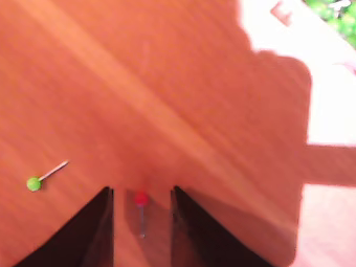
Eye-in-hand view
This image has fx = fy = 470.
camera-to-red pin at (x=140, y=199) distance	13.8cm
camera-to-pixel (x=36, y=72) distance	12.7cm
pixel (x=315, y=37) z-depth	12.1cm
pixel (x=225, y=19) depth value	12.1cm
